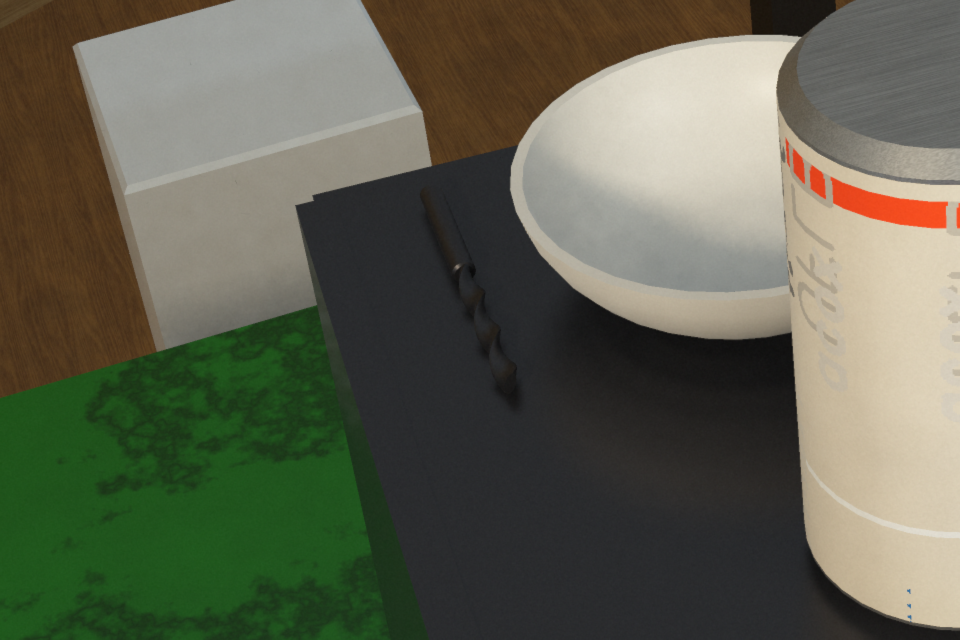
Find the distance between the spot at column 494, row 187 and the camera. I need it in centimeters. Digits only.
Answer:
65.0
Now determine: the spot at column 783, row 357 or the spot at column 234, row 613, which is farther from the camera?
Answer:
spot at column 234, row 613
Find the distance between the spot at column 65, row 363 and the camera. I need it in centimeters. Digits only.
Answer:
252.9
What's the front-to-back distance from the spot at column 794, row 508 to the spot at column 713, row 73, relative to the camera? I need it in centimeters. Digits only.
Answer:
9.6
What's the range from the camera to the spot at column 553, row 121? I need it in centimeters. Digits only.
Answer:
61.5
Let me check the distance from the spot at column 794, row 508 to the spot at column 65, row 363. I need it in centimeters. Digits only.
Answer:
205.3
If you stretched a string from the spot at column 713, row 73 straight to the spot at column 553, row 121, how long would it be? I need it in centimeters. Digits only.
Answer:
4.8
